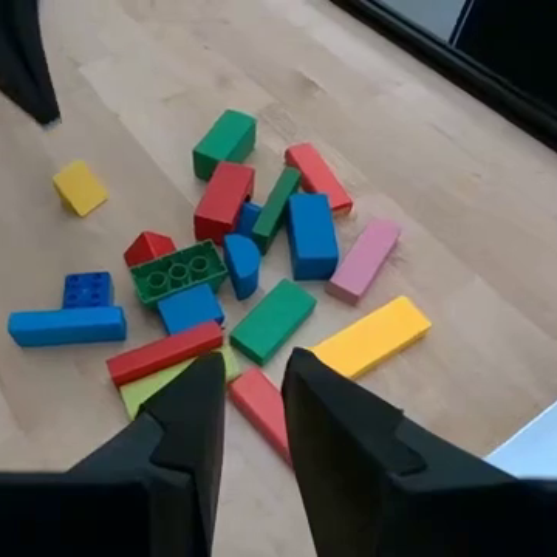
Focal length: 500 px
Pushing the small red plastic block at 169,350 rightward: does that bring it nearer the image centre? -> yes
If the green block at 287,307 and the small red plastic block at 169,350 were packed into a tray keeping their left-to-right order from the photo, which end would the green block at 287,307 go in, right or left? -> right
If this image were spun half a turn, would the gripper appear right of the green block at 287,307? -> yes
